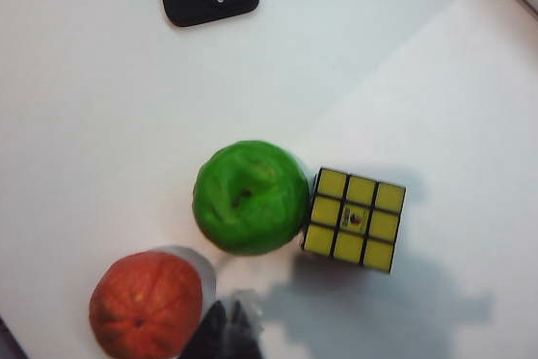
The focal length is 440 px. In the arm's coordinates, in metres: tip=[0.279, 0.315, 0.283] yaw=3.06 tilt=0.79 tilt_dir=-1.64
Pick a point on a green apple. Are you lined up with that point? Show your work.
Green apple: pixel (251, 188)
Spot straight below the gripper: (268, 264)
Error right in the image ~ -0.009 m
Error up in the image ~ 0.048 m
Image right, in the arm's axes = (cos(yaw), sin(yaw)) = (cos(3.06), sin(3.06)) = (-0.997, 0.082)
Image up, in the arm's axes = (-sin(yaw), cos(yaw)) = (-0.082, -0.997)
Move = error right * image right + error up * image up = -0.009 * (-0.997, 0.082) + 0.048 * (-0.082, -0.997) = (0.005, -0.049) m
Target = tip + move = (0.279, 0.315) + (0.005, -0.049) = (0.284, 0.266) m
Length of the move = sqrt(0.005**2 + (-0.049)**2) = 0.049 m
Lined up (within 0.02 m)? 0.049 >= 0.02, so no
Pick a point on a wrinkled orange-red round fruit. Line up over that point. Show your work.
Wrinkled orange-red round fruit: pixel (146, 303)
Spot straight below the gripper: (268, 264)
Error right in the image ~ -0.071 m
Error up in the image ~ -0.021 m
Image right, in the arm's axes = (cos(yaw), sin(yaw)) = (cos(3.06), sin(3.06)) = (-0.997, 0.082)
Image up, in the arm's axes = (-sin(yaw), cos(yaw)) = (-0.082, -0.997)
Move = error right * image right + error up * image up = -0.071 * (-0.997, 0.082) + (-0.021) * (-0.082, -0.997) = (0.073, 0.015) m
Target = tip + move = (0.279, 0.315) + (0.073, 0.015) = (0.352, 0.330) m
Length of the move = sqrt(0.073**2 + 0.015**2) = 0.075 m
Lined up already (within 0.02 m)? 0.075 >= 0.02, so no
